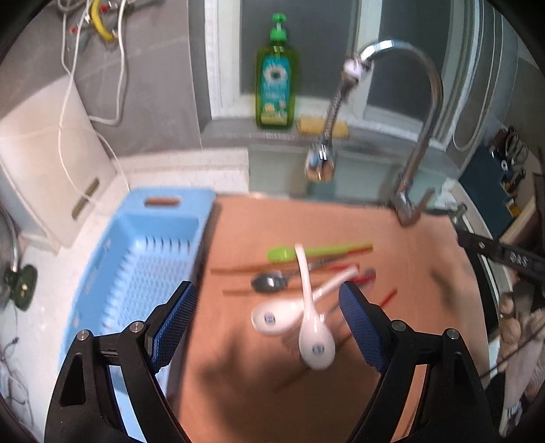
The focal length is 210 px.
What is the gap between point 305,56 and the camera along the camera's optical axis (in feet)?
1.25

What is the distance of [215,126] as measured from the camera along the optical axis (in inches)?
18.48

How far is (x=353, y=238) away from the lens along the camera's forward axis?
12.94 inches

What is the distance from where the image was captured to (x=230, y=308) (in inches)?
10.01

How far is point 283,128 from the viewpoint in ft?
1.47

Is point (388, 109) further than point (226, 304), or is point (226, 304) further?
point (388, 109)

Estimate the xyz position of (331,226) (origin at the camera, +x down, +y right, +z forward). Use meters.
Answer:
(0.000, 0.103, 0.343)

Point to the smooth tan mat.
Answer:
(426,307)

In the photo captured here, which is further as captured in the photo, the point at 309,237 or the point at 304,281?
the point at 309,237

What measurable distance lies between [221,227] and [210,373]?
8.91 inches

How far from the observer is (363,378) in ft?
0.62

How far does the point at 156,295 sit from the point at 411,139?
2.506 feet

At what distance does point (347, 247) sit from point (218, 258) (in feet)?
0.65

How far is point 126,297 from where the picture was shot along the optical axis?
26.2cm

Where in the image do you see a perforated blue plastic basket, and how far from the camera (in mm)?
(143, 259), 310 mm

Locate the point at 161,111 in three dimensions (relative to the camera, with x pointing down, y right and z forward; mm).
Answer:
(-262, -247, 380)

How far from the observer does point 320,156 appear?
0.28m

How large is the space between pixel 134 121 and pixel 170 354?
1.743 feet

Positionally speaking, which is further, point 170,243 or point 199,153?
point 199,153
